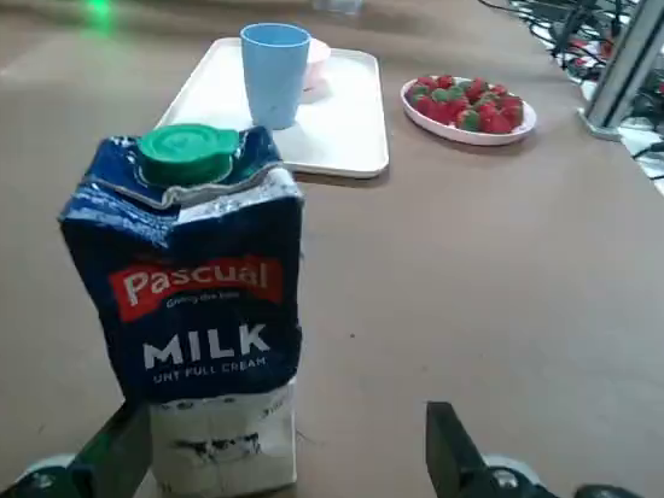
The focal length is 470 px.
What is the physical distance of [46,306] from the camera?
335 mm

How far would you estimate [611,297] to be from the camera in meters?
0.412

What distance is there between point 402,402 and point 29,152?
45.1 cm

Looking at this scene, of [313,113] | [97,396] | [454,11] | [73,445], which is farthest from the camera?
[454,11]

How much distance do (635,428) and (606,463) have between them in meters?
0.040

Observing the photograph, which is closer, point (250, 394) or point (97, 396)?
point (250, 394)

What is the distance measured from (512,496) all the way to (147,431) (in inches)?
4.06

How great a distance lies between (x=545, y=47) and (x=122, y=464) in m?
1.075

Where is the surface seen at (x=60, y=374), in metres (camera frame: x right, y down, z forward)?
(-0.176, 0.082, 0.297)

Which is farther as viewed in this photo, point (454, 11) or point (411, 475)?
point (454, 11)

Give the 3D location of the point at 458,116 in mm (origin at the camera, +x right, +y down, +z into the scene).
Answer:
(162, -172, 604)

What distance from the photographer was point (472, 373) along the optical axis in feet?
1.104

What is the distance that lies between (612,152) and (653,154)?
2.35 inches

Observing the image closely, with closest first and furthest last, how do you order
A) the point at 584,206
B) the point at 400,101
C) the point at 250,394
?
the point at 250,394
the point at 584,206
the point at 400,101

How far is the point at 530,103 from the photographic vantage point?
72.3 cm

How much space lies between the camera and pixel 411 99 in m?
0.640

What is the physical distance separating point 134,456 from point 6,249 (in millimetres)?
329

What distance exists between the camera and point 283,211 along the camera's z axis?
13.7 centimetres

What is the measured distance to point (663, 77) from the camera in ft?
2.387

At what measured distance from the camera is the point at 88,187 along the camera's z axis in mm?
134

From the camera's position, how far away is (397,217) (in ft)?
1.525

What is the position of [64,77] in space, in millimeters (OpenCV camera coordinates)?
(-363, -233, 617)

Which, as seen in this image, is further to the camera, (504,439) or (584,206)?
(584,206)
